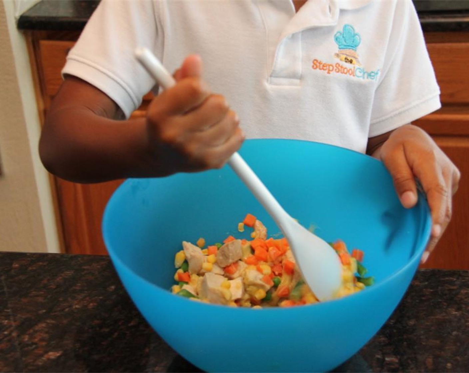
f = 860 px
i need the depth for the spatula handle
69.1 centimetres.

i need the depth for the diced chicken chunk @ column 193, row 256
80.8 centimetres.

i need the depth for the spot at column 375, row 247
82.3 centimetres.

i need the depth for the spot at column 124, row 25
90.2 centimetres.

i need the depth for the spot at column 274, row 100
96.8 centimetres.

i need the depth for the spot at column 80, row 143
76.5 centimetres.

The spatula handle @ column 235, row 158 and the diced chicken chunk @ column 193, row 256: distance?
15.1 centimetres.

